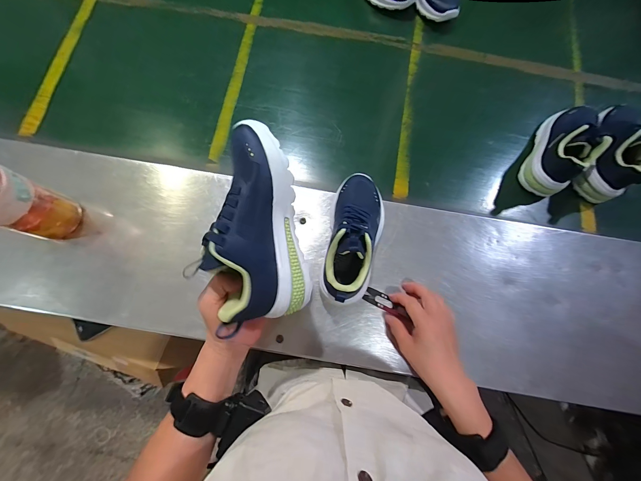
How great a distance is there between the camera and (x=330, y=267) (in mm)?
369

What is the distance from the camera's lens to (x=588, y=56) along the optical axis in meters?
0.706

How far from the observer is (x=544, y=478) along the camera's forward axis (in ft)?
2.872

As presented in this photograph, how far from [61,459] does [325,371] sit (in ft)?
3.663

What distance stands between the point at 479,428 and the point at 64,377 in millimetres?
1306

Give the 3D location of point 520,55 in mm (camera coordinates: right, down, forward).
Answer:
(416, -385, 575)

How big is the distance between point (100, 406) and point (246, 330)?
42.02 inches

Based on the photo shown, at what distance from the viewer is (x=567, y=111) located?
514mm

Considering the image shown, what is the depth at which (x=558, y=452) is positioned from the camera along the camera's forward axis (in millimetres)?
806

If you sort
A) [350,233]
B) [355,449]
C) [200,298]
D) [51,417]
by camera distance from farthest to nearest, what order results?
[51,417] → [350,233] → [200,298] → [355,449]

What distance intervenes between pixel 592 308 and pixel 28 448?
160.0 centimetres

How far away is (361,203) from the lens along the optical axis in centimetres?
41.8

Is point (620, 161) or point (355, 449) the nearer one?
point (355, 449)

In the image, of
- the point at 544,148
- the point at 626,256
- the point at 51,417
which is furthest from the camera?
the point at 51,417

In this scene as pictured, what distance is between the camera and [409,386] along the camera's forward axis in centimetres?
43.0

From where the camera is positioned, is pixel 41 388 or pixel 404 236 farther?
pixel 41 388

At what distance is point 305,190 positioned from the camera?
1.519 feet

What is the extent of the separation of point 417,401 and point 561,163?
43.4cm

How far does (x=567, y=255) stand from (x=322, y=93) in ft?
1.695

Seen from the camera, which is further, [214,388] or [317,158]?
[317,158]

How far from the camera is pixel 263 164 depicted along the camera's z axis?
0.877ft

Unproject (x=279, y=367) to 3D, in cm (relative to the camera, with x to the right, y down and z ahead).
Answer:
(-6.7, 20.5, 44.6)

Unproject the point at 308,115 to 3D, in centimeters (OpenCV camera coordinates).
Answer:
(-2.3, -24.2, 53.4)
